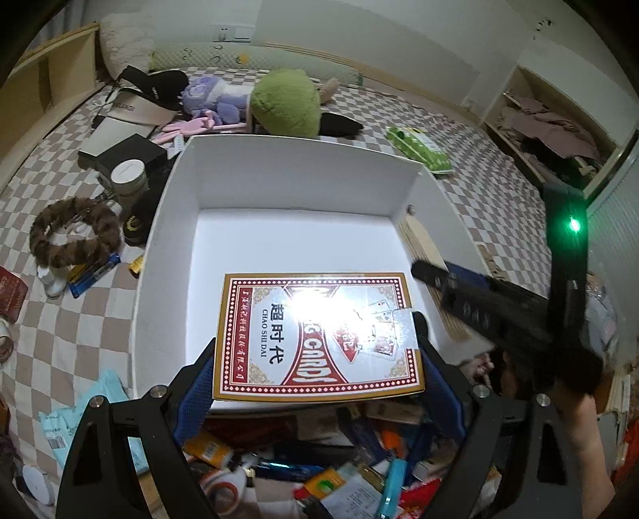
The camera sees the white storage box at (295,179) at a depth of 11.7 inches.
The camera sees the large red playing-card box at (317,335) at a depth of 3.9 inches.
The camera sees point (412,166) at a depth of 11.9 inches.
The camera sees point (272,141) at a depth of 9.6 inches.
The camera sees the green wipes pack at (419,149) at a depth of 20.0 inches.
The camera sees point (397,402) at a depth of 8.0 inches.
